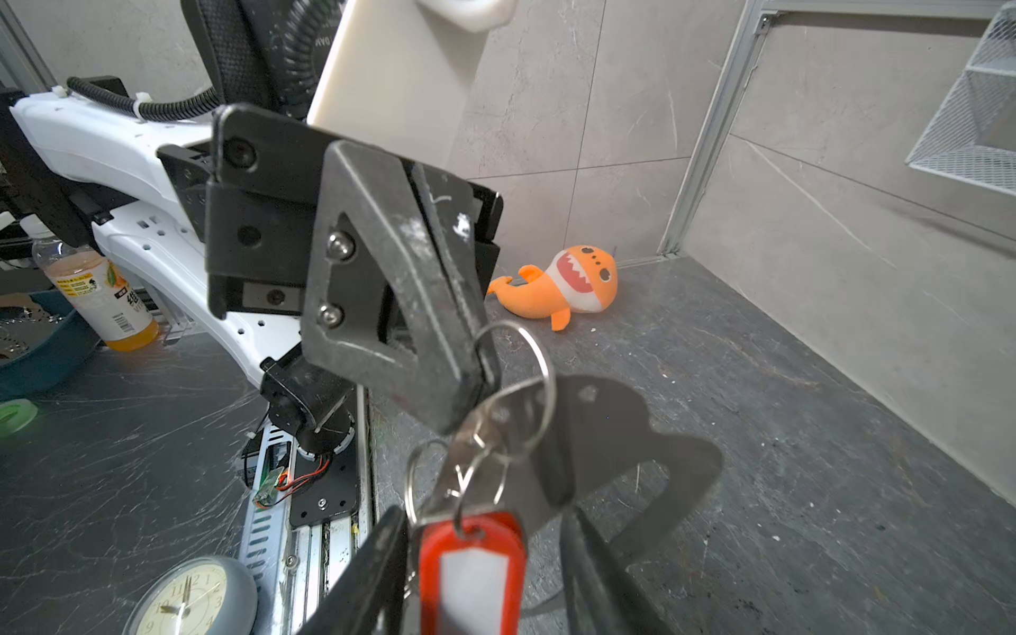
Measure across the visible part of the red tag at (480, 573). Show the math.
True span ≈ 2.1 cm
Endpoints: (419, 573), (524, 573)
Apparent span = 524 - 419 = 105 px
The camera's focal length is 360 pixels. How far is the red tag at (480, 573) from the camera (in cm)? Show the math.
Distance = focal length · true span / apparent span = 360 · 2.1 / 105 = 7.2 cm
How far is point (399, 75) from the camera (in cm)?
11.4
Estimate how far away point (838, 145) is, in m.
0.541
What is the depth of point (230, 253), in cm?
10.9
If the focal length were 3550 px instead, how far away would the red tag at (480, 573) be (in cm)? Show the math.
Distance = focal length · true span / apparent span = 3550 · 2.1 / 105 = 71.0 cm
